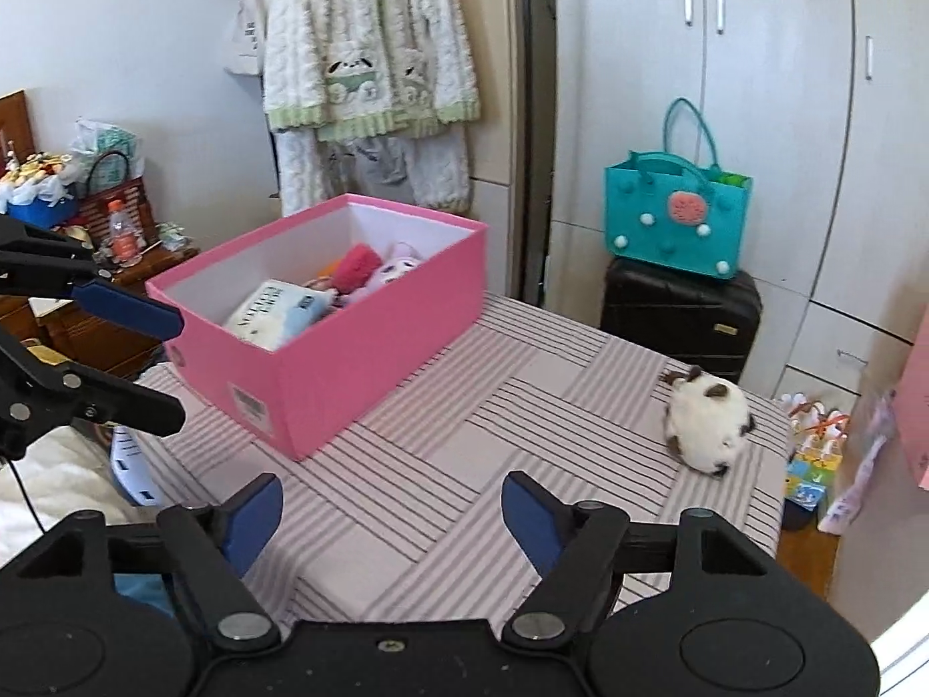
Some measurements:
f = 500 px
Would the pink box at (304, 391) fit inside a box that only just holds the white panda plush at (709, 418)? No.
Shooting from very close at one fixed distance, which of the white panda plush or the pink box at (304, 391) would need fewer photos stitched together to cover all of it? The white panda plush.
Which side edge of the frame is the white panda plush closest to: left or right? Right.
